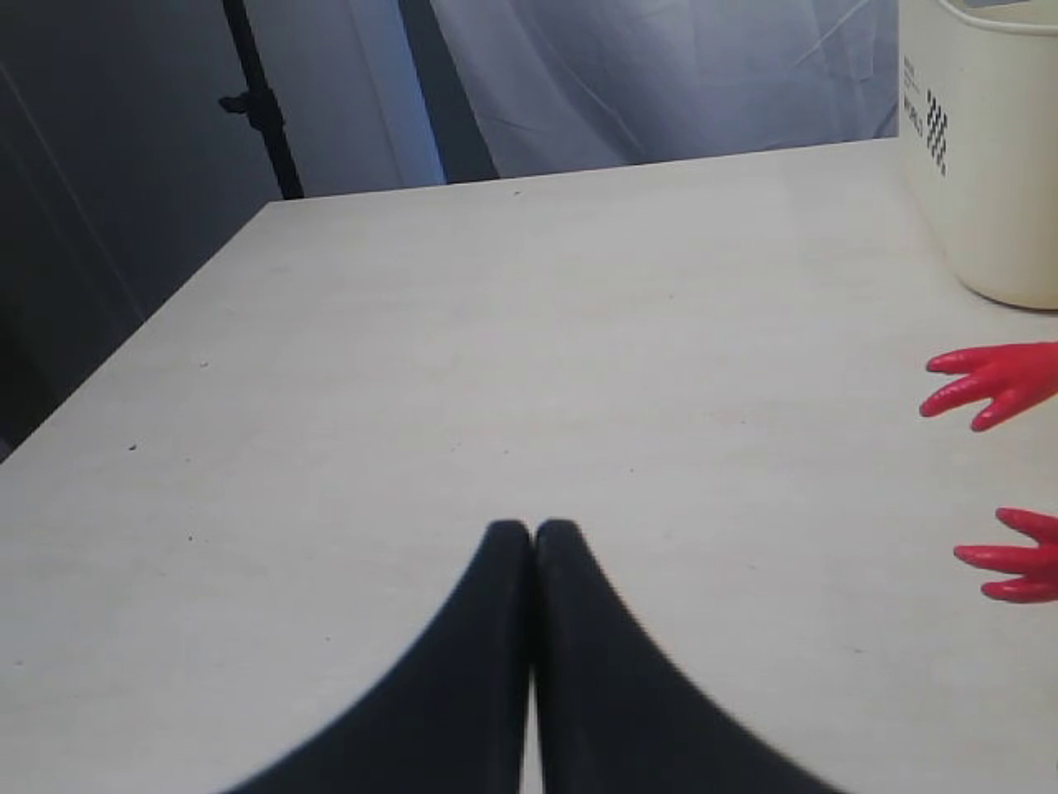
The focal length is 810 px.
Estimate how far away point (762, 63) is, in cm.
76.5
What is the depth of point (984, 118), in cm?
38.7
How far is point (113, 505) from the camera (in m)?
0.424
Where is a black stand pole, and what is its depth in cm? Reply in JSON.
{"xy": [258, 103], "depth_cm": 79.1}
